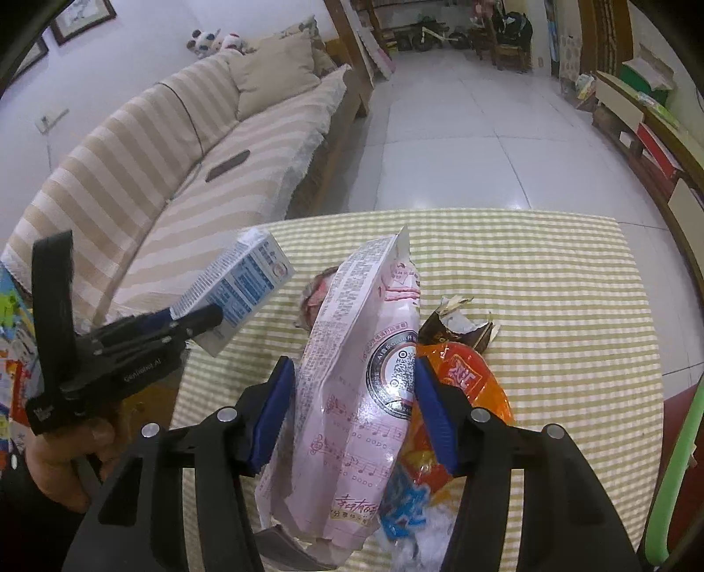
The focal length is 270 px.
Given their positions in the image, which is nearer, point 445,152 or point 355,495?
point 355,495

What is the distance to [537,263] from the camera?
224 millimetres

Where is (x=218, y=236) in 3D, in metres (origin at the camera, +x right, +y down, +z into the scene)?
(-0.286, -0.128, 0.514)

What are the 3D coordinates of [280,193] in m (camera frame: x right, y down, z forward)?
(-0.171, -0.242, 0.586)

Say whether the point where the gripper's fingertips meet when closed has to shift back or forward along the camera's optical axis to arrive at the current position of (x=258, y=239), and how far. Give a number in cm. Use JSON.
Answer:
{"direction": "forward", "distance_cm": 7.9}

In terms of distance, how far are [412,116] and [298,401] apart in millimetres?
1717

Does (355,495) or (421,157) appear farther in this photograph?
(421,157)

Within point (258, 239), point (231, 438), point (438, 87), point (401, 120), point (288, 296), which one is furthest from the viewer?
point (438, 87)

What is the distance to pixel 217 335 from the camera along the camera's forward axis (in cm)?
20.8

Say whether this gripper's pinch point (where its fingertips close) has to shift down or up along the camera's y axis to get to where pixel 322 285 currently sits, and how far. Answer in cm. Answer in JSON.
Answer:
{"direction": "up", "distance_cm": 4.5}

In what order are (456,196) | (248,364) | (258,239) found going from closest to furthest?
(258,239), (248,364), (456,196)

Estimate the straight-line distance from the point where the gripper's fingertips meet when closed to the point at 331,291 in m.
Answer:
0.042

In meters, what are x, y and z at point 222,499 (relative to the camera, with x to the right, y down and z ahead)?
(-0.030, 0.047, 0.043)

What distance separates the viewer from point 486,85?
1.429 m

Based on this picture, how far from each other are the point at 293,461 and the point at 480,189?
1.063 metres

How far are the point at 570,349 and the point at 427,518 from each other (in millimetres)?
180

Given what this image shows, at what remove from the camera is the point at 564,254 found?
0.217m

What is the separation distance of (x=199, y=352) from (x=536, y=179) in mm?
1221

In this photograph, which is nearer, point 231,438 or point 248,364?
point 231,438

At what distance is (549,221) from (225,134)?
1341 millimetres

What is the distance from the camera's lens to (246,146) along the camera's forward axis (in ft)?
2.555

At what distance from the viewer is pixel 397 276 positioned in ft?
0.472

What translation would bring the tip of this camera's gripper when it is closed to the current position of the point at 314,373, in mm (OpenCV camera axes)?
(-17, -5, -22)

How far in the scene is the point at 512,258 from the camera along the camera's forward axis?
23.6 cm

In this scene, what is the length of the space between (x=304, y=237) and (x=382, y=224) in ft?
0.328

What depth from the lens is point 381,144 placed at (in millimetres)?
1239

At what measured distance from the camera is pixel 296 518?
0.259ft
